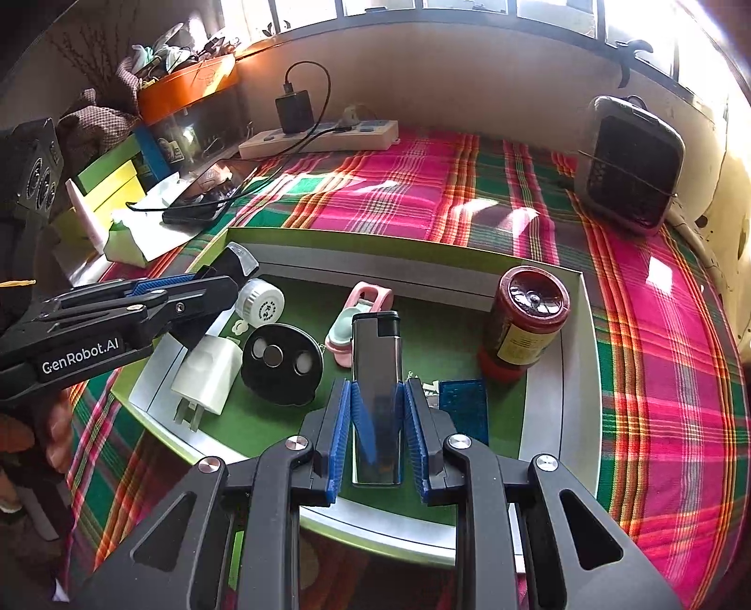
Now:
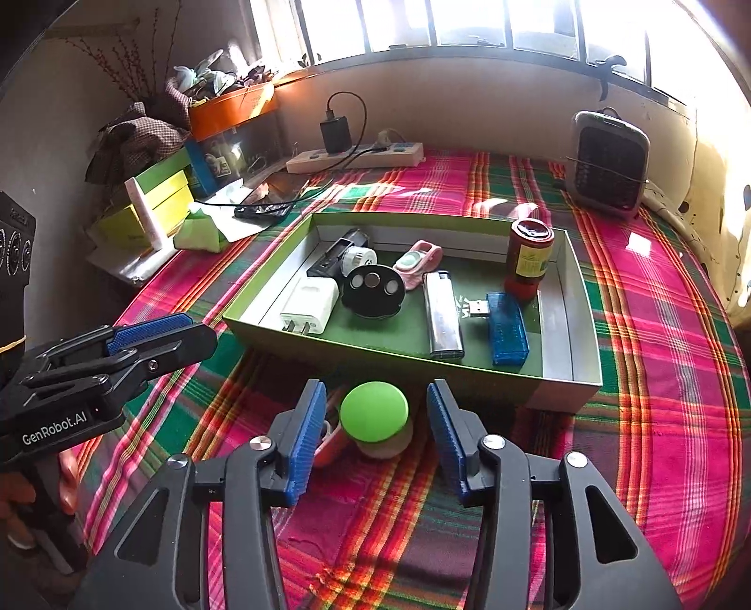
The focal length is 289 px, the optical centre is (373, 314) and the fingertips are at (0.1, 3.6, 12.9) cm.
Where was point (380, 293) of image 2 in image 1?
[288, 372]
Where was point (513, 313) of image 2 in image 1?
[477, 417]
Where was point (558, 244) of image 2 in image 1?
[569, 307]
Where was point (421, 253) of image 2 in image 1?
[363, 305]
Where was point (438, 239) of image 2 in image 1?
[394, 271]
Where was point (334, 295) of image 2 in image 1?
[234, 365]
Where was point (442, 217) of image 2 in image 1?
[402, 240]
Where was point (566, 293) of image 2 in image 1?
[568, 375]
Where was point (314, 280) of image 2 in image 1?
[210, 342]
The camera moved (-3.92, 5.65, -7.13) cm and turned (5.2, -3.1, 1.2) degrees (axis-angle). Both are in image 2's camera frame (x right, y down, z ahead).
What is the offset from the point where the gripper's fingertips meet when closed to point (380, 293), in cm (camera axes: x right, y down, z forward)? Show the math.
In image 1: (288, 372)
Lens distortion: small
Corrected for the turn = (288, 372) rotated by (-5.2, 3.1, -1.2) degrees = (305, 400)
Parallax in y = 400 − 293 = 107 px
Pixels from centre = 400 − 314 = 86 px
Depth = (focal length × move down − pixels from centre × move ahead) / parallax = (289 × 5.65 − 86 × (-7.13)) / 107 = (1632.85 − (-613.18)) / 107 = 2246.03 / 107 = 21.0 cm
Right of the camera = (x − centre x) × depth / focal length = (380 − 373) × 21.0 / 289 = 0.5 cm
Down from the camera = (y − centre y) × depth / focal length = (293 − 314) × 21.0 / 289 = -1.5 cm
Offset = (right, down, depth) − fingertips = (0.5, -1.5, 21.0) − (0.1, 3.6, 12.9) = (0.4, -5.1, 8.1) cm
Is that point where the fingertips would close? no
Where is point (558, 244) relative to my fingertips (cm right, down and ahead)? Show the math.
In image 1: (569, 307)
Lens distortion: too large to triangulate
Estimated depth ≈ 20.8 cm
Right of the camera ≈ 16.0 cm
Down from the camera ≈ -6.1 cm
Offset = (right, down, depth) − fingertips = (16.0, -6.1, 20.8) − (0.1, 3.6, 12.9) = (15.9, -9.7, 7.9) cm
Is that point where the fingertips would close? no
